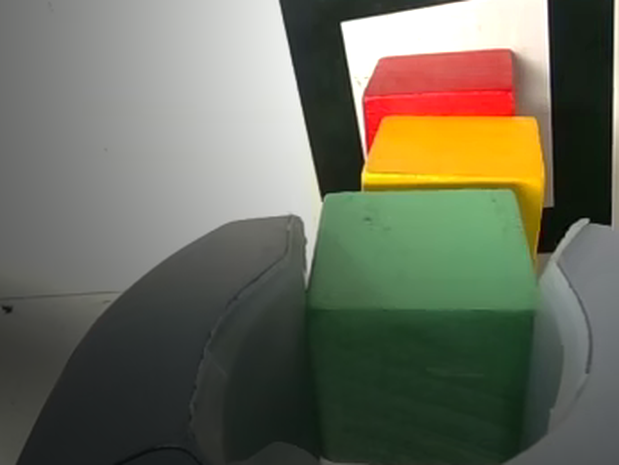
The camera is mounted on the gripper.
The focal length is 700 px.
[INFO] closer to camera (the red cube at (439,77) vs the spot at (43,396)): The red cube at (439,77)
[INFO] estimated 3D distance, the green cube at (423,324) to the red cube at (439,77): 4 inches
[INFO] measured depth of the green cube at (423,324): 4 inches
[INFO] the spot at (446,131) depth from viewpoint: 7 inches
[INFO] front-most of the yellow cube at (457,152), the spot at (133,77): The yellow cube at (457,152)
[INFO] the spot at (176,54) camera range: 9 inches
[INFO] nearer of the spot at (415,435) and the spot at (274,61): The spot at (415,435)
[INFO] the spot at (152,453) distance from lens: 3 inches
